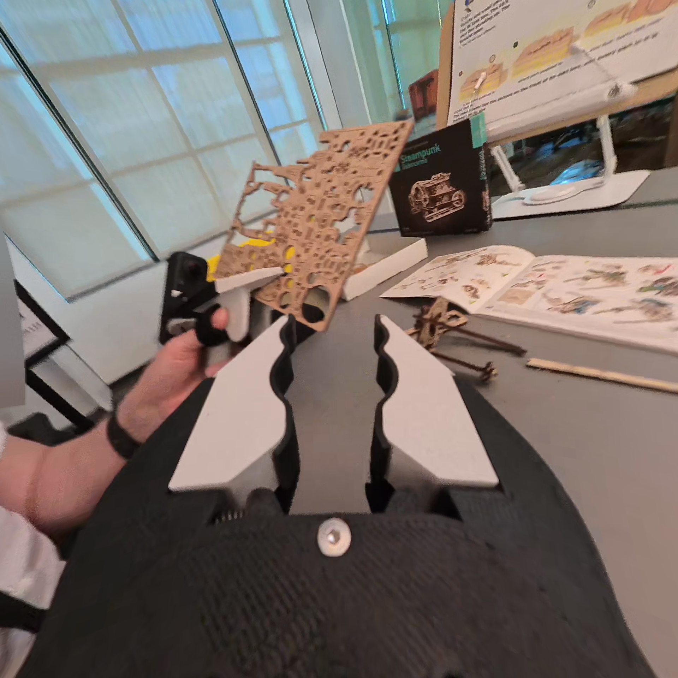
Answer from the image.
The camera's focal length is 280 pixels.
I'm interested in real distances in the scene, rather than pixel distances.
(1) Distance of the spot at (85,457) relative to the spot at (629,280)?
Solution: approximately 22.3 in
(2) What is the true 3D distance from the spot at (188,58) to the spot at (372,285)?
Solution: approximately 127.9 in
(3) If you measured straight from the spot at (511,646) to the spot at (39,243) with a ruler, what would you get?
Solution: approximately 121.1 in
(4) How much farther than the spot at (85,457) is the spot at (39,243) from the camera?
Solution: approximately 69.6 in
(5) Going by depth from the camera, is the spot at (511,646) the nearer one relative to the spot at (629,280)? True or false?
Solution: true
(6) Range to the spot at (372,285)?
Solution: approximately 18.1 in
(7) What is the distance between the camera and the spot at (385,58)?
Solution: approximately 135.6 in
(8) Find the depth of the spot at (188,58).
Solution: approximately 93.8 in
